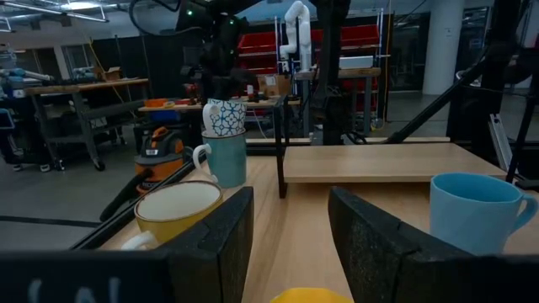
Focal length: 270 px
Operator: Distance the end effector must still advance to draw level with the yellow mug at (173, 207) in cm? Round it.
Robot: 16
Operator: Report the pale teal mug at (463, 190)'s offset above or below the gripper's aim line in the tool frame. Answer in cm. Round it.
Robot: 11 down
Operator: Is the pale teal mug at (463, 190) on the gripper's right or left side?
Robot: right
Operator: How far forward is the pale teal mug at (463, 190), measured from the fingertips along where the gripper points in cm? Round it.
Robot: 23
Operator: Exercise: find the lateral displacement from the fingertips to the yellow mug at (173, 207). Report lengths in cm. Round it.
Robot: 12 left
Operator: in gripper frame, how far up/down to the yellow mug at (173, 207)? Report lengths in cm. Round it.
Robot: 10 down
